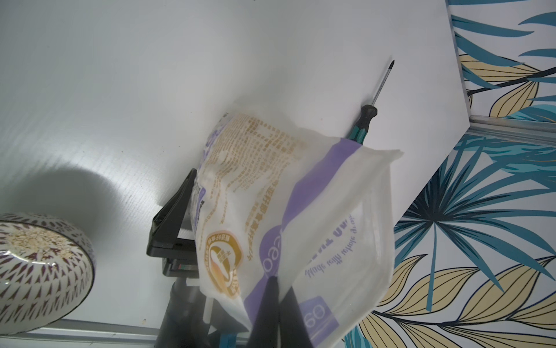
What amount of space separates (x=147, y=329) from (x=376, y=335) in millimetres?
501

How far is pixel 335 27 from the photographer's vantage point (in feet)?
0.891

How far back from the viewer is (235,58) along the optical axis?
232 millimetres

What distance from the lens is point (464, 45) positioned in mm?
403

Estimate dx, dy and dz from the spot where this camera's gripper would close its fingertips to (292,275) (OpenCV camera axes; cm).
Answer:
(0.7, -0.7, -0.7)

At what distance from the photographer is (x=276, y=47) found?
248 millimetres

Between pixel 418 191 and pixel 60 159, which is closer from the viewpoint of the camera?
pixel 60 159

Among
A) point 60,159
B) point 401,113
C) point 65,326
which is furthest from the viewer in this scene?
point 401,113

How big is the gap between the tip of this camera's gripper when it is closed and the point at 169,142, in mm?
207

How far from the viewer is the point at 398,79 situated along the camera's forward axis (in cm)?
35.3

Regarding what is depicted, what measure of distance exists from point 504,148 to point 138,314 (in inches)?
32.62

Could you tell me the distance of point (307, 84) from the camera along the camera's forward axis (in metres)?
0.283

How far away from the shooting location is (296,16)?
0.245m

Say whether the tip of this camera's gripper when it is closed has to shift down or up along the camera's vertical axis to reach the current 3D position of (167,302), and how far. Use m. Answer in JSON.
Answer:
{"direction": "down", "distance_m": 0.138}

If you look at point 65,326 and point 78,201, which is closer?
point 78,201

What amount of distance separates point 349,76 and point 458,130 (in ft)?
1.295

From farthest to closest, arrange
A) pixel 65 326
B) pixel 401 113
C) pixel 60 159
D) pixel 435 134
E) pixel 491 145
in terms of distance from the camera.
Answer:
pixel 491 145 → pixel 435 134 → pixel 401 113 → pixel 65 326 → pixel 60 159

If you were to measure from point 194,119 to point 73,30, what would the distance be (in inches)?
4.63

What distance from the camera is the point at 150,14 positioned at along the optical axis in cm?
18.9

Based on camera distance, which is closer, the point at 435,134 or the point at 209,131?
the point at 209,131

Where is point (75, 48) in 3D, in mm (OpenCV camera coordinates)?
(-183, -106, 176)

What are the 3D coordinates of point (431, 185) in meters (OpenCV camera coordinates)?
(0.437, 0.031, 0.550)

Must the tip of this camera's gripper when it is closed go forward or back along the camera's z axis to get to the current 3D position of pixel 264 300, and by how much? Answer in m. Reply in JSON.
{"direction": "back", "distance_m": 0.019}

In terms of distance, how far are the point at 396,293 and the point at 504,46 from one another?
536 mm

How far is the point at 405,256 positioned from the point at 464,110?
37.1 cm

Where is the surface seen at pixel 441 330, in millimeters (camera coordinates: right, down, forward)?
(344, 307, 407)

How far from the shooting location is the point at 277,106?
274 mm
